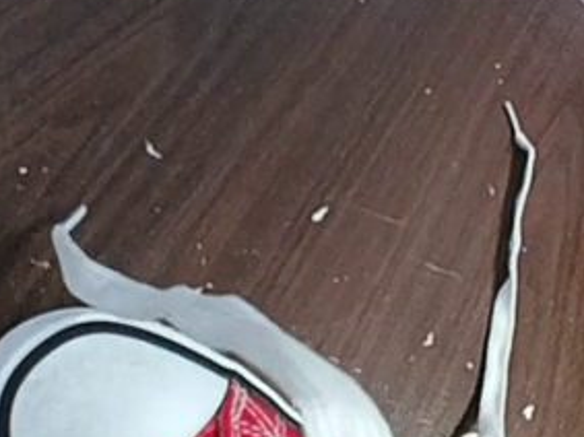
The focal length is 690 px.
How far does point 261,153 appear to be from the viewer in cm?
27.2

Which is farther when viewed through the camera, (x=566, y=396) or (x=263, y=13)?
(x=263, y=13)

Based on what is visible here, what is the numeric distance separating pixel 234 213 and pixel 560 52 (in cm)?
25.8

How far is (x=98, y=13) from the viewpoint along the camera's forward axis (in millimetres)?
271

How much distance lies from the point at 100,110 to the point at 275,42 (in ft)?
0.30

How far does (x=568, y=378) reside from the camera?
0.28 metres

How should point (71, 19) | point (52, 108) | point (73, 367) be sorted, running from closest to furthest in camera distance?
point (73, 367)
point (52, 108)
point (71, 19)

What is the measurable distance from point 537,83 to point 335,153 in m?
0.16

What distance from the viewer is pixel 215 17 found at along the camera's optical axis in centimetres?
29.6

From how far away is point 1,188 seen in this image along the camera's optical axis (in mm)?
221

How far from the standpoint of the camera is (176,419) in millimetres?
168

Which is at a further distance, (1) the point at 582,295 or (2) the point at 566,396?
(1) the point at 582,295

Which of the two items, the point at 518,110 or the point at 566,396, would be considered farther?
the point at 518,110

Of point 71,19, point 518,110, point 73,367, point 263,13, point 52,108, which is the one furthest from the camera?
point 518,110

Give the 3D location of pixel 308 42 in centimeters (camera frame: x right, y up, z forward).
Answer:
(0.7, 8.1, 31.2)

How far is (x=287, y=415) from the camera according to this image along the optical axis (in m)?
0.19

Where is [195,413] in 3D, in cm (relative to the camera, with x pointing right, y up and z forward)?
(-2.5, -4.9, 17.1)

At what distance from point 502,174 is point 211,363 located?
196mm

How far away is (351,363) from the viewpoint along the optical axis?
0.804 ft

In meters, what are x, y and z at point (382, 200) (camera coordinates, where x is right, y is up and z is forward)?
(0.038, 0.007, 0.286)

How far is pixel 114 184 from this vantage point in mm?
240

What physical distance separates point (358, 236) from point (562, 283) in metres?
0.11
